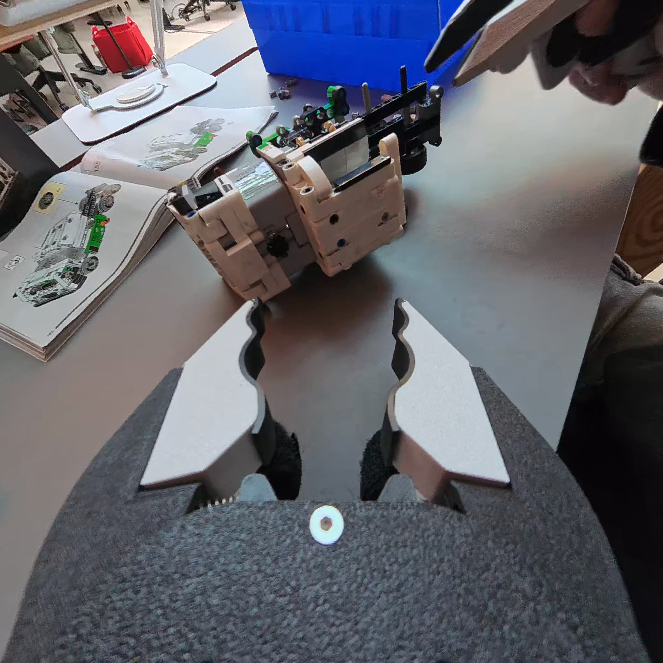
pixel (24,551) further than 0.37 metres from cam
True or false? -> false
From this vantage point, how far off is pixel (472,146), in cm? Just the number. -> 27.9
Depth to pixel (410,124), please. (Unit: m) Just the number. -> 0.213
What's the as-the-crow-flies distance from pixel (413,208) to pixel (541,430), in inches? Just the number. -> 7.6
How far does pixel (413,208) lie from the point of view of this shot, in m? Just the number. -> 0.246
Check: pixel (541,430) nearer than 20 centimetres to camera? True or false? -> true
